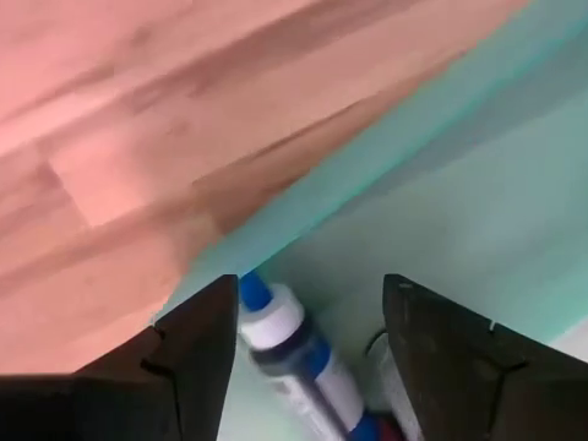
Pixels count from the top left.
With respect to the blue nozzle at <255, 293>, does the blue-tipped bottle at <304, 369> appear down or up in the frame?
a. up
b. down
b
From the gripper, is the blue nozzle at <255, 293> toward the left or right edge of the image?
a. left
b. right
a
